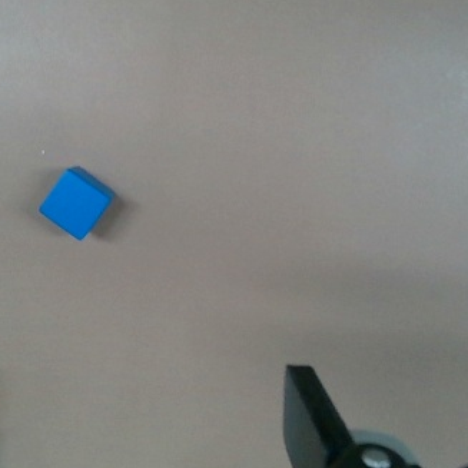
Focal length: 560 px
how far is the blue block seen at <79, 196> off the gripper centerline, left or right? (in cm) left: 6.4
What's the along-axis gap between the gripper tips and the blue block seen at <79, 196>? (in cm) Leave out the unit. 35.2
